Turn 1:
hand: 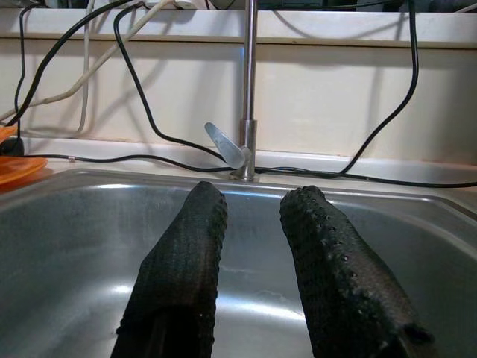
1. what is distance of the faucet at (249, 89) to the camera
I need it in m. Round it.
0.41 meters
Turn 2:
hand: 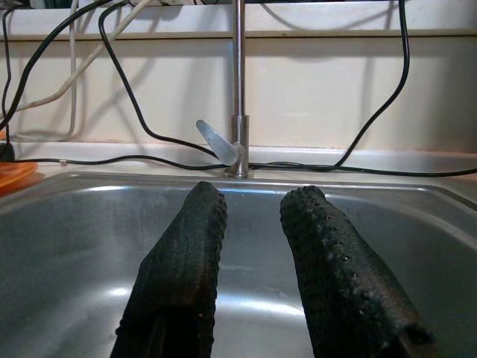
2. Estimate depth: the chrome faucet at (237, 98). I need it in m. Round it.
0.41 meters
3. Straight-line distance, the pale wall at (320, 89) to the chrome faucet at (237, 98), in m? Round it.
0.14 meters
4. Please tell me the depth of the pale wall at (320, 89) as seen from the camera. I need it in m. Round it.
0.45 meters
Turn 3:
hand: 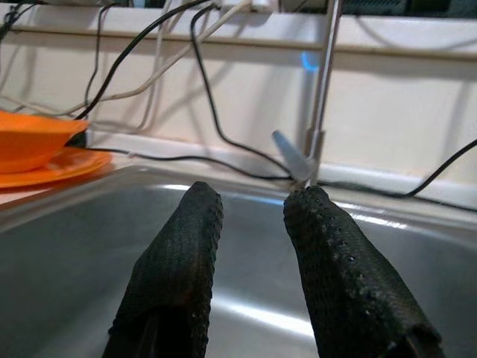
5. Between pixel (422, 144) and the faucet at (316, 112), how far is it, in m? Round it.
0.17 meters
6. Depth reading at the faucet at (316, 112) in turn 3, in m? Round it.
0.39 meters
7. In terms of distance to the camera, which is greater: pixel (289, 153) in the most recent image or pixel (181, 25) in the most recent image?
pixel (181, 25) in the most recent image
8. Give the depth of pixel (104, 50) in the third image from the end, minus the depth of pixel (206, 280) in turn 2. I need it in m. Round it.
0.42 meters
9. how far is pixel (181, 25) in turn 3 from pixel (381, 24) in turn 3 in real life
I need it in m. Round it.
0.28 meters
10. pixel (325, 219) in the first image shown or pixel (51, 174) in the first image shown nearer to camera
pixel (325, 219) in the first image shown
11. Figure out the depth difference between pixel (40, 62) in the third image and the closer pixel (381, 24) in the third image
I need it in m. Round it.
0.19 meters
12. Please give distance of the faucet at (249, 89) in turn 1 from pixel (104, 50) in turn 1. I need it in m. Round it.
0.26 meters
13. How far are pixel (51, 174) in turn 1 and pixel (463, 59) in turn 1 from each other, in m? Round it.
0.61 meters
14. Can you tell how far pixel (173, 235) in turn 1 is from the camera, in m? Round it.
0.07 meters
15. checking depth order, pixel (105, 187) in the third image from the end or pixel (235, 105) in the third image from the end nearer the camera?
pixel (105, 187) in the third image from the end
